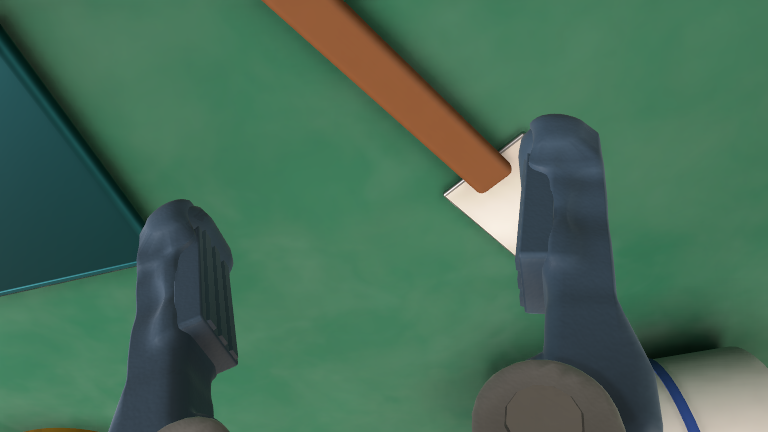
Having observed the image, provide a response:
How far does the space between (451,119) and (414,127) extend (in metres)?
0.014

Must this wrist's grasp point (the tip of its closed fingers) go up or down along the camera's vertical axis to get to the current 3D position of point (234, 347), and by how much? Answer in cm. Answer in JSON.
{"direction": "down", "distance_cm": 3.2}

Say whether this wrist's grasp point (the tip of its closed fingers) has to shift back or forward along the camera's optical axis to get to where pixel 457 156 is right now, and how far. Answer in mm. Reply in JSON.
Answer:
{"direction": "forward", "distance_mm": 79}

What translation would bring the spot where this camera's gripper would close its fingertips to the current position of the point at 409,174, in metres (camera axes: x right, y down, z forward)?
(0.015, -0.012, 0.094)

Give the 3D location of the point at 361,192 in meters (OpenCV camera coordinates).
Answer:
(-0.010, -0.010, 0.222)

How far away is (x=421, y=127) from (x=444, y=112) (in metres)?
0.010

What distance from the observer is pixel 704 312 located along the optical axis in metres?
0.279

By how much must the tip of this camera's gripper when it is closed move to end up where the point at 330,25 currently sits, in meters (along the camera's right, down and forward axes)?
(-0.013, -0.058, 0.045)

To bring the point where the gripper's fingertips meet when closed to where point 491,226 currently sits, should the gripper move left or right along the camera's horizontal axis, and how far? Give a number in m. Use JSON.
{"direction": "right", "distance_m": 0.054}

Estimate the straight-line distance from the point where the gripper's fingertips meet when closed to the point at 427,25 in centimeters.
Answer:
8.4

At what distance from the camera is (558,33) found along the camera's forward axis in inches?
7.08

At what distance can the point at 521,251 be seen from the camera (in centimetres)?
8.5

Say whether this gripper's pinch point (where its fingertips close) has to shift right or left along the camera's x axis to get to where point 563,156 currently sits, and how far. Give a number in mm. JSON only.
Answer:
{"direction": "right", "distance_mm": 40}

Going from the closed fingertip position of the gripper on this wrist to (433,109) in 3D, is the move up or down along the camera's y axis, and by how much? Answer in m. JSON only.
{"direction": "up", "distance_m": 0.034}

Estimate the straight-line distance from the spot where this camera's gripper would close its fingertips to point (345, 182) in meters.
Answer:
0.096

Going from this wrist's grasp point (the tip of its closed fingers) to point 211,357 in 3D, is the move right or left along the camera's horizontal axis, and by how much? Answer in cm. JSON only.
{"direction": "left", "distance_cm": 2.9}

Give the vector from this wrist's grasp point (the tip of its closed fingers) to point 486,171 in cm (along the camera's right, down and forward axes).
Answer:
(4.6, -1.3, 8.4)

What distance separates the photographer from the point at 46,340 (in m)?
0.280

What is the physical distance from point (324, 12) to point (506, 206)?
0.113 meters

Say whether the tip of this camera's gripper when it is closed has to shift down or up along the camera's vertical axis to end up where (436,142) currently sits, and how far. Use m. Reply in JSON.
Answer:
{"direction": "up", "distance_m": 0.023}
